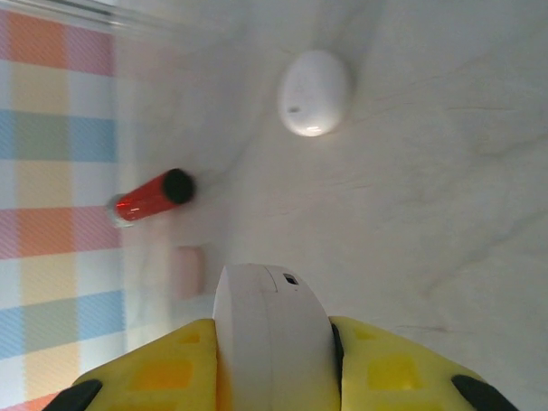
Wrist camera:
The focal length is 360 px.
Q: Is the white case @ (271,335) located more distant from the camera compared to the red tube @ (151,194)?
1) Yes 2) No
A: 2) No
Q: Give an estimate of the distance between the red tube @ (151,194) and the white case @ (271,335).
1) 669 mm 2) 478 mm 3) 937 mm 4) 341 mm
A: 4) 341 mm
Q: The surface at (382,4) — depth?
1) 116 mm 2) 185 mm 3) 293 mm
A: 2) 185 mm
